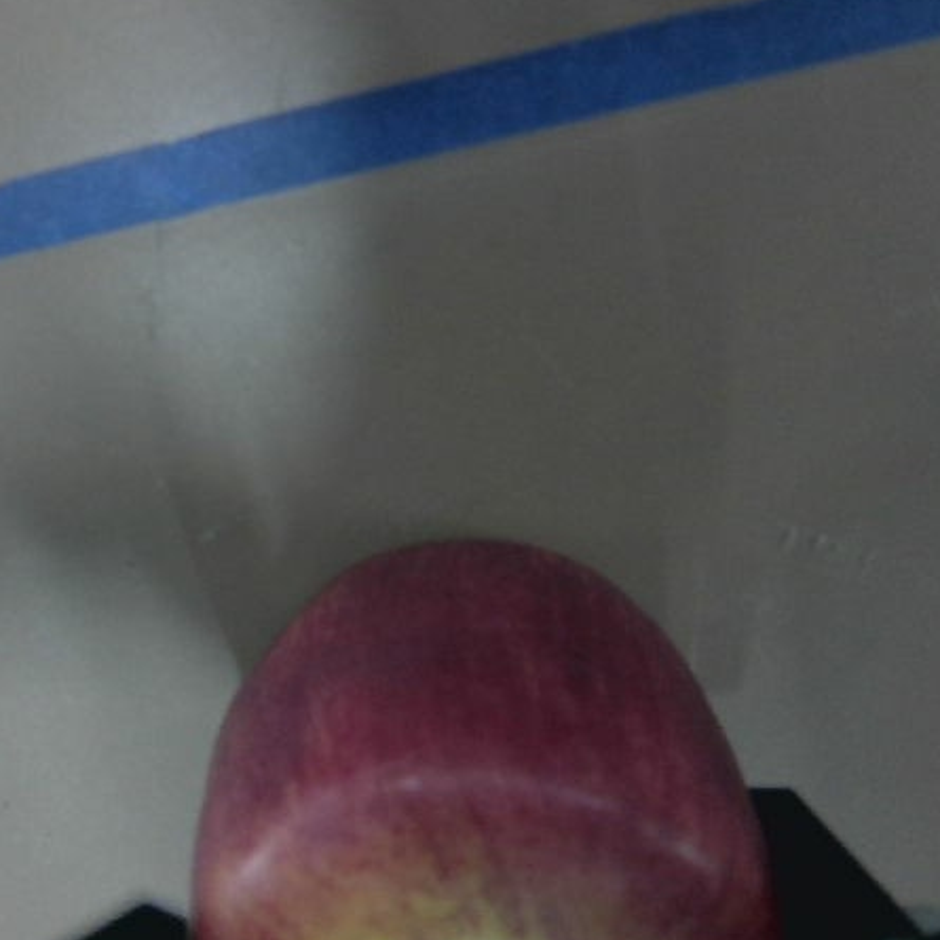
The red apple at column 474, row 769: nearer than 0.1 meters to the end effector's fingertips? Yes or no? Yes
